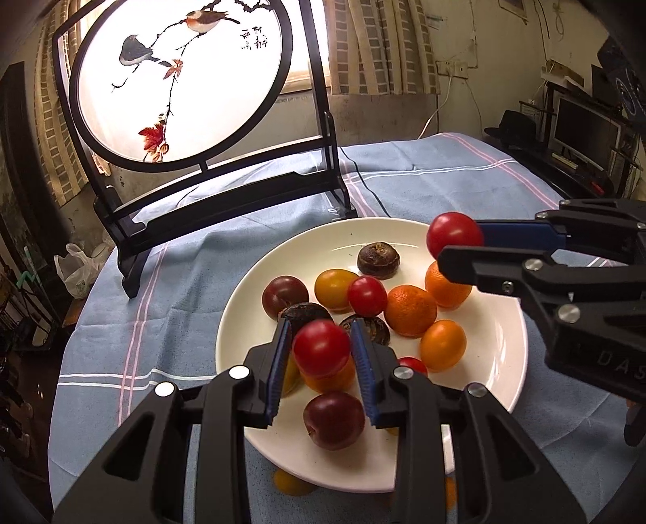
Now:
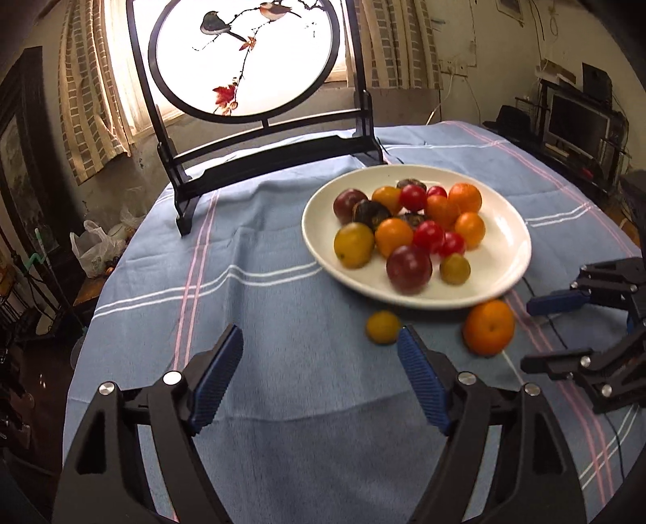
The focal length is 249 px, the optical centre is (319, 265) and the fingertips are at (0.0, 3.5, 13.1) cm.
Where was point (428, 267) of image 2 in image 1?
[357, 427]
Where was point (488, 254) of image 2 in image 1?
[465, 373]
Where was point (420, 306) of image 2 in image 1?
[336, 488]
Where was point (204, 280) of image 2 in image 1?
[138, 370]
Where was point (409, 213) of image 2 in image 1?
[360, 317]
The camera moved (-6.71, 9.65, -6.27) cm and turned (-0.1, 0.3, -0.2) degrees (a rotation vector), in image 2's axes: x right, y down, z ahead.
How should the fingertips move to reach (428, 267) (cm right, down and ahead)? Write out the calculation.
In image 1: (357, 427)
Lens distortion: too large to triangulate
Estimated depth ≈ 18.6 cm
Right of the camera ≈ 8.8 cm
Down from the camera ≈ 0.2 cm
Offset = (right, down, depth) - fingertips = (8.8, 0.2, 18.6) - (0.0, 3.5, 13.1) = (8.8, -3.3, 5.5) cm
Between the fingers? no
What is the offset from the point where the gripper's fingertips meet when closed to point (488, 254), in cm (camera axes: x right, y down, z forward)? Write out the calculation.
In image 1: (465, 373)
Lens distortion: too large to triangulate
Estimated depth ≈ 22.0 cm
Right of the camera ≈ 18.1 cm
Down from the camera ≈ -1.2 cm
Offset = (right, down, depth) - fingertips = (18.1, -1.2, 22.0) - (0.0, 3.5, 13.1) = (18.1, -4.7, 8.9) cm
Between the fingers? no
